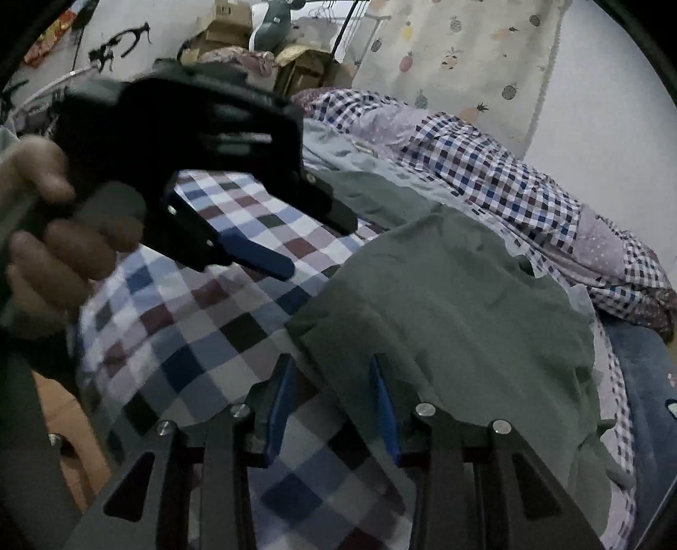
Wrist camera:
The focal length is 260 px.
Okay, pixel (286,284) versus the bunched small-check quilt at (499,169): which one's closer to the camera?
pixel (286,284)

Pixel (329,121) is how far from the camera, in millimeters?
874 mm

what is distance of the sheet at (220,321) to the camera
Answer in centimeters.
16.6 cm

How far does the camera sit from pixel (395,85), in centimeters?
108.7 cm

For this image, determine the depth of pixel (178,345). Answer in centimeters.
14.7 cm

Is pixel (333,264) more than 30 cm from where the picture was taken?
no

